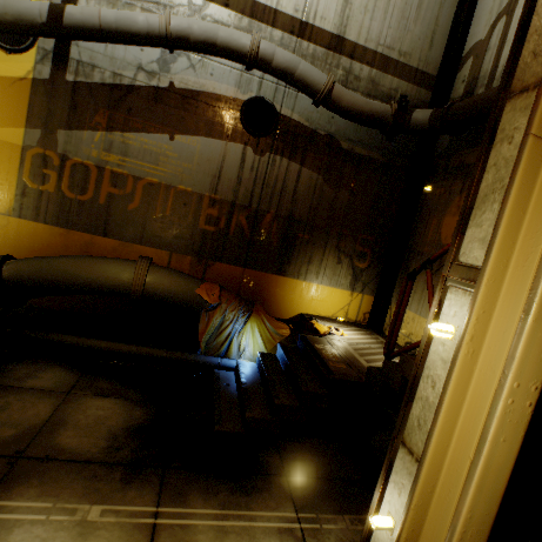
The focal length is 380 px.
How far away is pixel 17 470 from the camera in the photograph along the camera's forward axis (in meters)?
4.01

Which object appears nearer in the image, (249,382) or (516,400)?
(516,400)

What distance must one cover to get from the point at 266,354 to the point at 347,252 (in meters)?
3.53

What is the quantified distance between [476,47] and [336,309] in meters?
6.51

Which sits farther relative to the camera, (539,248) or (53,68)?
(53,68)

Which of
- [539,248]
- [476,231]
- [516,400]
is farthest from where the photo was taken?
[476,231]

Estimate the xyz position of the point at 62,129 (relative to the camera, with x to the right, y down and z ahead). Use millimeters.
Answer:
(-4013, -2727, 7875)

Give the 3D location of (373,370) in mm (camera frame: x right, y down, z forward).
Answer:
(1467, 1428, 5165)

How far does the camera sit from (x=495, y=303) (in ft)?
7.90

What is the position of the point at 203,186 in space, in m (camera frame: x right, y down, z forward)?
(-1.41, -1.81, 8.41)

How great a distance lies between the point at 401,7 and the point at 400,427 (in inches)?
360

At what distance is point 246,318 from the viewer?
25.7 ft

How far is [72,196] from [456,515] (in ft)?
27.4

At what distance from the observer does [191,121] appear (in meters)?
8.18

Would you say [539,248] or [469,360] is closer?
[539,248]

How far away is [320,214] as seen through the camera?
29.1 feet

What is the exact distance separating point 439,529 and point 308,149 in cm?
766

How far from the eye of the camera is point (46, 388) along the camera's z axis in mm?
5663

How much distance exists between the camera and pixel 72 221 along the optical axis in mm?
8143

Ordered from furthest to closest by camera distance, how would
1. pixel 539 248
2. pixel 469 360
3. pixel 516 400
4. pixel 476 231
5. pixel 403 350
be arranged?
pixel 403 350
pixel 476 231
pixel 469 360
pixel 539 248
pixel 516 400

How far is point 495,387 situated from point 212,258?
7.02 m

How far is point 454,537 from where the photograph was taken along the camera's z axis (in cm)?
212

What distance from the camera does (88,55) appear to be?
7752 millimetres
